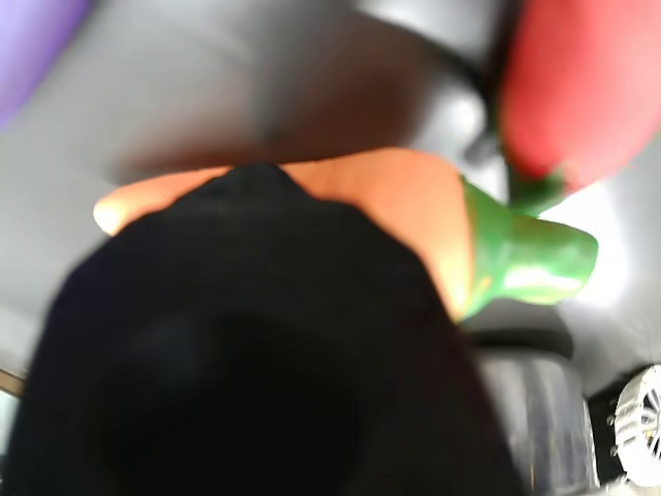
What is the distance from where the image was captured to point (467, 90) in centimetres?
10.7

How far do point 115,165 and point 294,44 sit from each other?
0.234 ft

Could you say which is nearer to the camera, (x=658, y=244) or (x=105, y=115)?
(x=105, y=115)

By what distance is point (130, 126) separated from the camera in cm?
11.8

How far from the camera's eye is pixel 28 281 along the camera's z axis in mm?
191

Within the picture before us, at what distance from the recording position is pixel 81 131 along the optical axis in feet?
0.39

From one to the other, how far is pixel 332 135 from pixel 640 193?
12.3 cm

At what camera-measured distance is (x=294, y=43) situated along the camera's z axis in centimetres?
9.9

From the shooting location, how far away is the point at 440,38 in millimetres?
96

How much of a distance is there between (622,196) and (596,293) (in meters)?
0.08

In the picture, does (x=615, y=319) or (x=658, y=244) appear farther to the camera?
(x=615, y=319)

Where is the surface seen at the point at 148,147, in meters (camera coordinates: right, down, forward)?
(-0.052, -0.032, 0.125)

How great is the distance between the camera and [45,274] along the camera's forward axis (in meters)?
0.18

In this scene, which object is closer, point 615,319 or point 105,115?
point 105,115

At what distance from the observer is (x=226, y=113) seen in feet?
0.38

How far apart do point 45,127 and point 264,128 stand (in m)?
0.07

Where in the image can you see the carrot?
(392, 191)

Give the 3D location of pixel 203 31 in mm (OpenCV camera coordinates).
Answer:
(-28, -54, 95)
